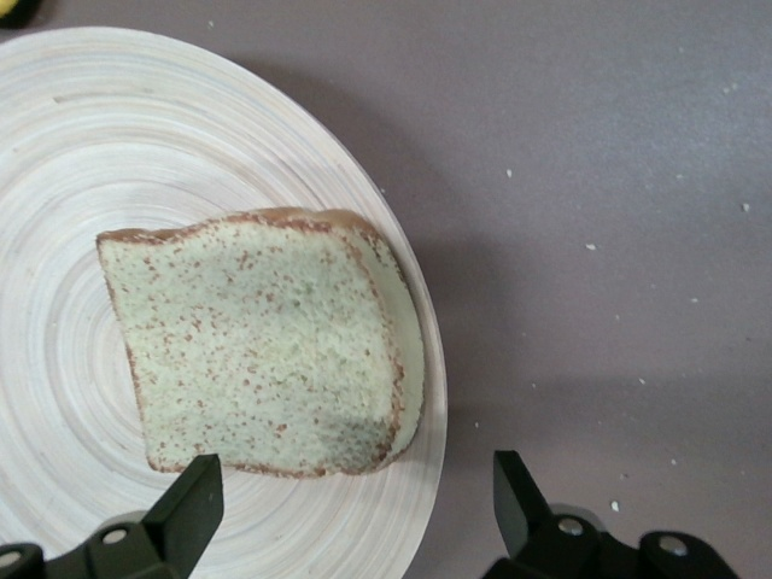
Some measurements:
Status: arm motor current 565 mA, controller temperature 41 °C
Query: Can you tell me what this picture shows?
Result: Stacked slices of bread sit on a round, pale plate with a swirling ring pattern, on a grey surface scattered with crumbs, with two black gripper fingers at the bottom edge.
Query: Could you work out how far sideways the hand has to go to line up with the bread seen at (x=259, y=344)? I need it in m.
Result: left: 0.041
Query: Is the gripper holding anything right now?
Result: No, its fingers are open with nothing held between them.
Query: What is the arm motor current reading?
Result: 565 mA
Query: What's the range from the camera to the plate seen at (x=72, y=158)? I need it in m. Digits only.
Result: 0.214
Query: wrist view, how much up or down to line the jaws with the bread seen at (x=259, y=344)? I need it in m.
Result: up: 0.035
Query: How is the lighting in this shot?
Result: The lighting is fairly dim and uneven, with soft shadows to the right of the plate.
